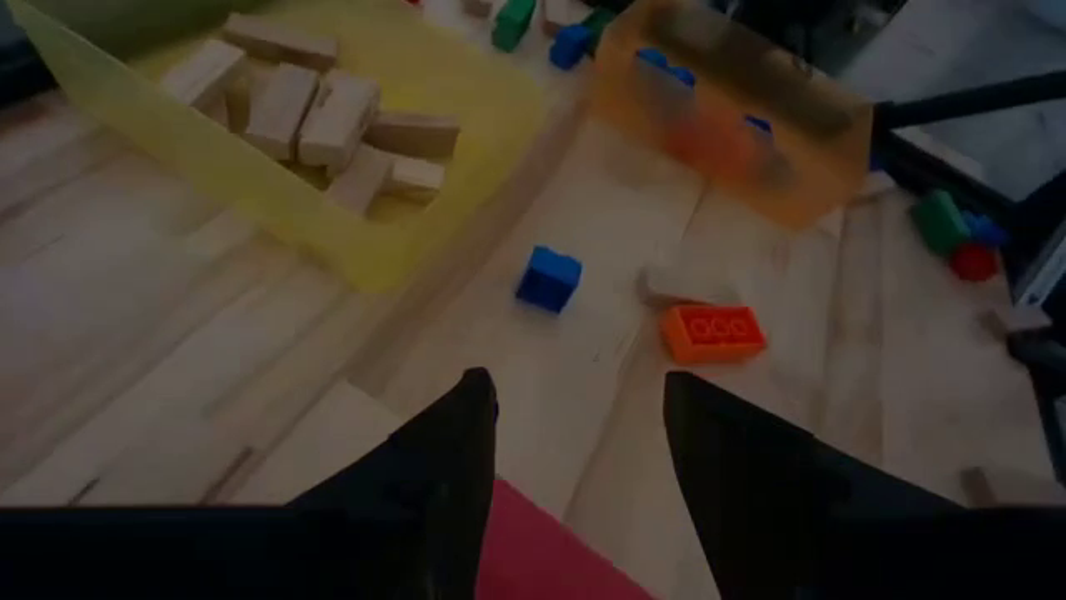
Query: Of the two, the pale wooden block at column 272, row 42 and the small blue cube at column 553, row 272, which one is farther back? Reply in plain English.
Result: Of the two, the pale wooden block at column 272, row 42 and the small blue cube at column 553, row 272, the farther is the pale wooden block.
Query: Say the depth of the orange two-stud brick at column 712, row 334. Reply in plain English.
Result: By my estimate, the orange two-stud brick at column 712, row 334 is 35.2 centimeters from the camera.
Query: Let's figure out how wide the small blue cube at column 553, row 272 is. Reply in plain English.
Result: From the image, the width of the small blue cube at column 553, row 272 is estimated at 3.1 centimeters.
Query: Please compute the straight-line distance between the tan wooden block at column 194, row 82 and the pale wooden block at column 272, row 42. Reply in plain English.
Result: The vector from the tan wooden block at column 194, row 82 to the pale wooden block at column 272, row 42 has a length of 8.8 centimeters.
